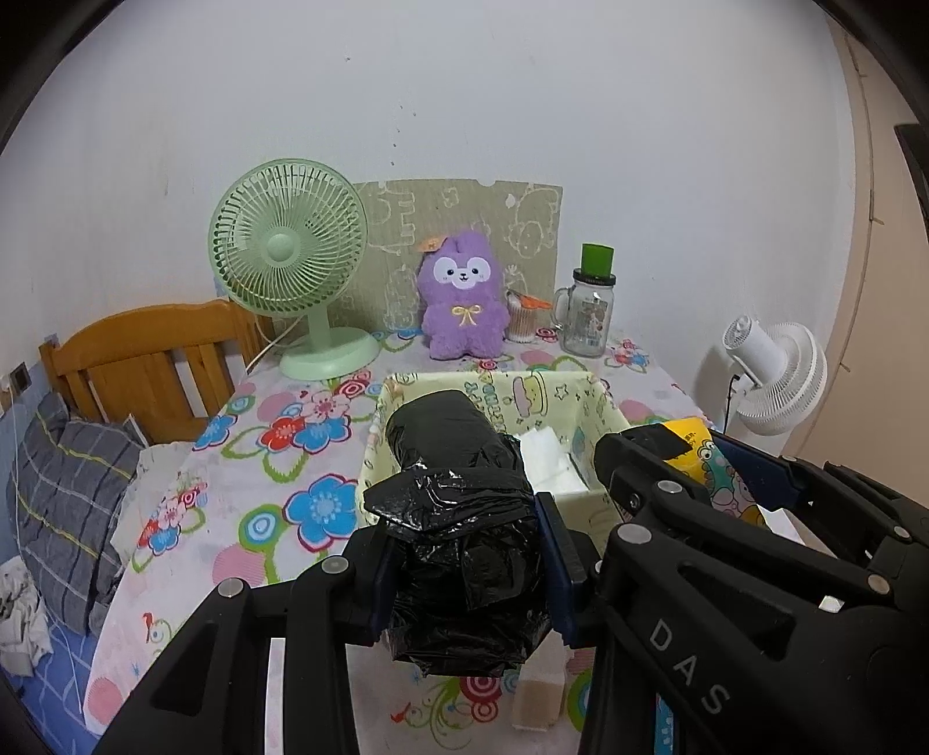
**Question:** In the OpenGL convention, where the camera looks down the negative z axis, which object has a z value nearer to zero, the purple plush toy @ (459, 279) or the green fan @ (288, 232)?
**Answer:** the green fan

**Question:** Suppose the green fan @ (288, 232) and the purple plush toy @ (459, 279) swapped spots. In the image, which side of the purple plush toy @ (459, 279) would the green fan @ (288, 232) then be on: left or right?
**Answer:** right

**Question:** Towing the green fan @ (288, 232) and the purple plush toy @ (459, 279) away from the lens together, is the purple plush toy @ (459, 279) the trailing one?
**Answer:** no

**Question:** Taking x as the pixel column, increasing rightward, which object would argmax over x return: the purple plush toy @ (459, 279) or the green fan @ (288, 232)?
**Answer:** the purple plush toy

